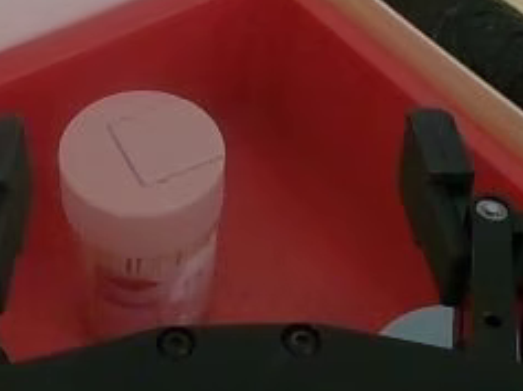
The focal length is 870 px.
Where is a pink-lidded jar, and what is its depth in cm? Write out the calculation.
Location: (140, 153)
Edges: (71, 222), (221, 196)
Span in pixels = sqrt((221 - 71)^2 + (222 - 196)^2) = 152 px
Actual span: about 4.5 cm
Distance = focal length * actual span / span in pixels = 870 * 4.5 / 152 = 25.8 cm
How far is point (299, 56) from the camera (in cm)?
35.1
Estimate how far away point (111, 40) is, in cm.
31.9
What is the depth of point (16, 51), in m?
0.312
